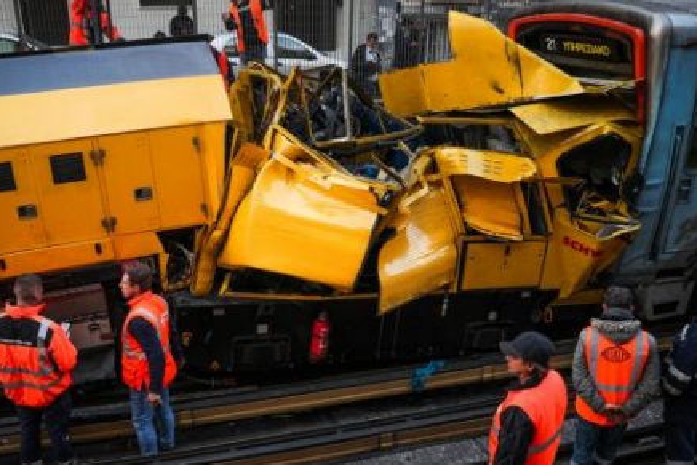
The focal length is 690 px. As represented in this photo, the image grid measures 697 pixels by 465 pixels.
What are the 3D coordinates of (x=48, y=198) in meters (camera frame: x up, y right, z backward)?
(0.25, -2.24, -5.03)

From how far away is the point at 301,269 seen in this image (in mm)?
5125

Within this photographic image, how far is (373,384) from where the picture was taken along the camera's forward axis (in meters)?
5.86

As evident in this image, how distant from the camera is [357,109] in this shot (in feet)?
21.6

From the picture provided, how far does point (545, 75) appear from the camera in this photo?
5.78m

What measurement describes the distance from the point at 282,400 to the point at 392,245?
1.56m

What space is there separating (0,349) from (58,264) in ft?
3.43

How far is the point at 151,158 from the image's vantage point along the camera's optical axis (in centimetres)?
524

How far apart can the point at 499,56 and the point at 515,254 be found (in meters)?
1.70

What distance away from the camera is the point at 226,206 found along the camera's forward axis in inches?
215

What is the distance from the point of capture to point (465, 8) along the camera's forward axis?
19.4 meters

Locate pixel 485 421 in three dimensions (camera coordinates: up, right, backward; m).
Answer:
(-1.52, 1.09, -5.52)

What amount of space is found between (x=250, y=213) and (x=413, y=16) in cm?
1128

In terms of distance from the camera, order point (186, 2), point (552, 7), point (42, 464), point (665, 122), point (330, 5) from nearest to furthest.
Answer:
point (42, 464) → point (665, 122) → point (552, 7) → point (330, 5) → point (186, 2)

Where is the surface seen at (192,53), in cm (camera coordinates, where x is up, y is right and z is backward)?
(147, -129, -567)

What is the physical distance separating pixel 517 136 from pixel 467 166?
2.73 feet

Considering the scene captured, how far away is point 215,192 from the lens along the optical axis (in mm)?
5459

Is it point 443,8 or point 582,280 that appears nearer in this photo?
point 582,280

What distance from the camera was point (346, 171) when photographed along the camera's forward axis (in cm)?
540

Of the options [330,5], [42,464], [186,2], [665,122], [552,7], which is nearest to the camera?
[42,464]

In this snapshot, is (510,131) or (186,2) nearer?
(510,131)

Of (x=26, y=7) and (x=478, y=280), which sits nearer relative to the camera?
(x=478, y=280)

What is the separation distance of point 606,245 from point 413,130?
1891mm
